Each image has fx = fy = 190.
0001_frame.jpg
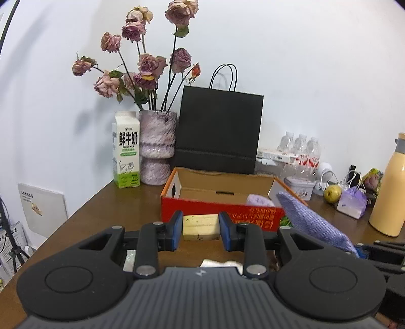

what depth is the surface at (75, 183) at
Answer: 71.5 cm
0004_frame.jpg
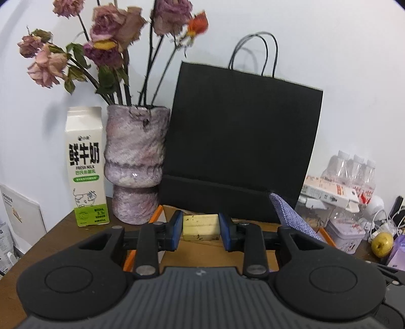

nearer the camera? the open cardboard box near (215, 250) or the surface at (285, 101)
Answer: the surface at (285, 101)
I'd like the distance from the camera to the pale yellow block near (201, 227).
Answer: 13.4 cm
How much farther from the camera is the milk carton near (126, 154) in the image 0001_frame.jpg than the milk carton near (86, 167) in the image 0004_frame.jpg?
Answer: 23.3 cm
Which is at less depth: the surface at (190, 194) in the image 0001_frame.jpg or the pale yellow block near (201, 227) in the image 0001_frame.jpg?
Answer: the pale yellow block near (201, 227) in the image 0001_frame.jpg
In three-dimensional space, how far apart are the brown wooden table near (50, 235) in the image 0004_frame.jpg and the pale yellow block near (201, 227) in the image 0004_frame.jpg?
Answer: 33.0 cm
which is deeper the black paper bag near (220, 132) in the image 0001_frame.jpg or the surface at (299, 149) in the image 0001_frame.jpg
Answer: the surface at (299, 149) in the image 0001_frame.jpg
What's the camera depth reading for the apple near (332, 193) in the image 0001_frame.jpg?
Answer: 54.8 cm
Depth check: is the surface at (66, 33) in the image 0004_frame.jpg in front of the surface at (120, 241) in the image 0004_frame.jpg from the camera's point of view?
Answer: nope
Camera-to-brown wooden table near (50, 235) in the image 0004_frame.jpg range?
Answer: 26.2 cm
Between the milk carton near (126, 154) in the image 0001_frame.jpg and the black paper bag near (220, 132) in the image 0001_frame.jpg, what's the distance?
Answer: 28.9 cm
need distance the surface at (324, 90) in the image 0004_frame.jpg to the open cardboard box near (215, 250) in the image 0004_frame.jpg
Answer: 43.1 cm
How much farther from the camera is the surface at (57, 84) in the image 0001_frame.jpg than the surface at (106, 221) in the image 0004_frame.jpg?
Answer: 25.2 cm
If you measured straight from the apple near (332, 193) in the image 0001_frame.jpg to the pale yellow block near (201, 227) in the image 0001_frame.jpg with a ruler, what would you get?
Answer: 62.3 cm
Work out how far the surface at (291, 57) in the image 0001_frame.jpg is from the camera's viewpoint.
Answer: 58.8 cm
